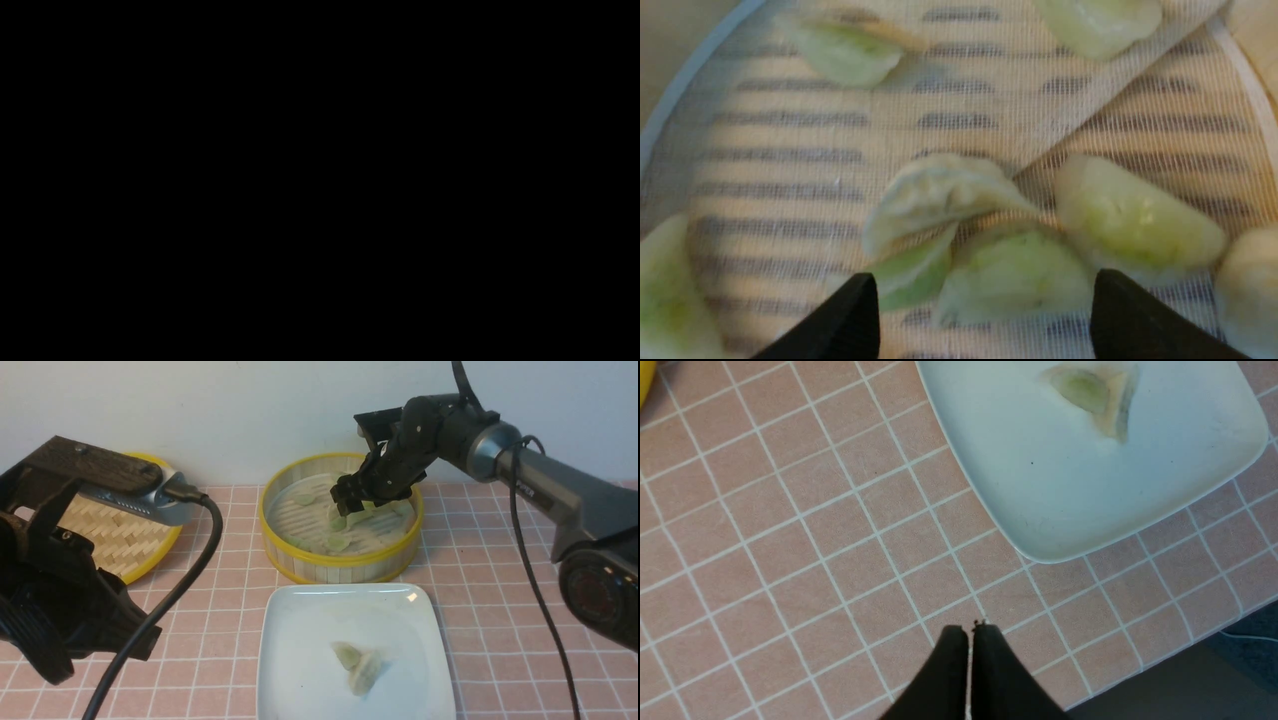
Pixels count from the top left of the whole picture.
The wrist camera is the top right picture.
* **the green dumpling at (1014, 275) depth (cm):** 13.9
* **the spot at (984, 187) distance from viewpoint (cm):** 13.9
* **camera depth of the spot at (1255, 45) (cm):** 14.4
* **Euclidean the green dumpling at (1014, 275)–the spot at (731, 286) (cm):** 9.4
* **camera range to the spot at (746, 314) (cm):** 14.8
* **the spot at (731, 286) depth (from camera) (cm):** 15.1
